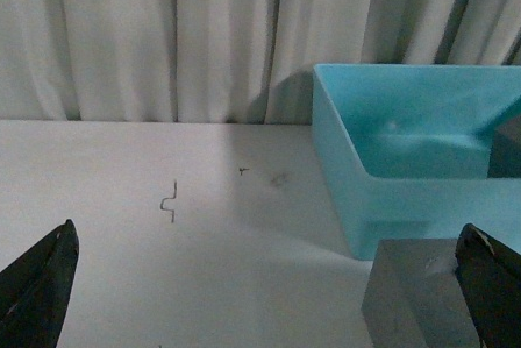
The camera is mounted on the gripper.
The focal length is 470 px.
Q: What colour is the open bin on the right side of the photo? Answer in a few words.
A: Teal blue
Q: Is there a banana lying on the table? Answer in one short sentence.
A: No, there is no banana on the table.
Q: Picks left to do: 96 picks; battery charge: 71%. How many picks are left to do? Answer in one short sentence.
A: There are 96 picks left to do.
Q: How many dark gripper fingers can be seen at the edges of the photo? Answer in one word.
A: Two
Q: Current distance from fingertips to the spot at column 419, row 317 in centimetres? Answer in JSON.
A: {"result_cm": 23.5}
